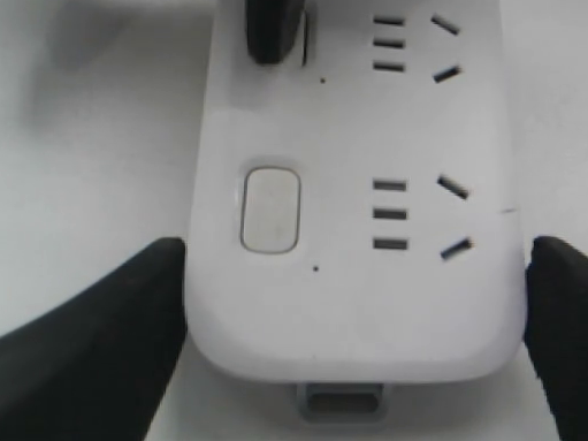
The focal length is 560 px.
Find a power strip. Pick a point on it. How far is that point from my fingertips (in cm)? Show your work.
Where the fingertips would meet: at (362, 301), depth ≈ 12.0 cm
Power strip: at (354, 257), depth ≈ 11.5 cm
Forward = object depth - fingertip depth = 11.5 - 12.0 = -0.5 cm
Right of the fingertips ≈ -0.2 cm
Down from the fingertips ≈ -1.0 cm
Total distance = sqrt(forward^2 + right^2 + down^2) = sqrt((-0.5)^2 + (-0.2)^2 + (-1.0)^2) = 1.1 cm
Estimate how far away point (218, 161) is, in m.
0.120
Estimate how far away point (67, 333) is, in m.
0.078
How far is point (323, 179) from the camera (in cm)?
12.2
